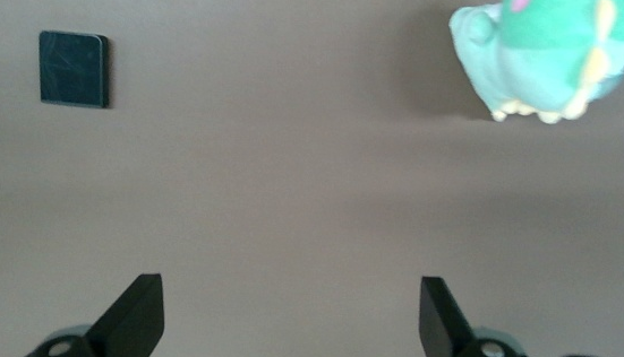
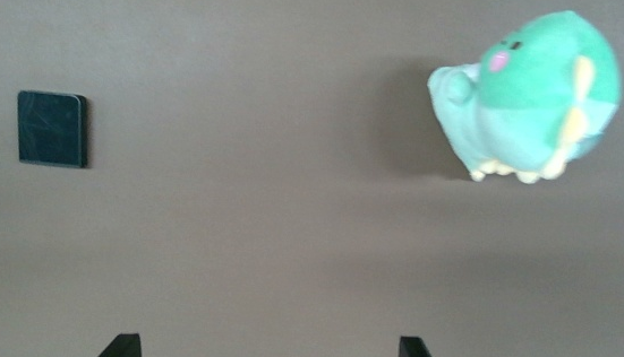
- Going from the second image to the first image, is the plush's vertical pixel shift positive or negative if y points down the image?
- Negative.
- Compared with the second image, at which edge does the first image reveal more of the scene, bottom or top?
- Bottom.
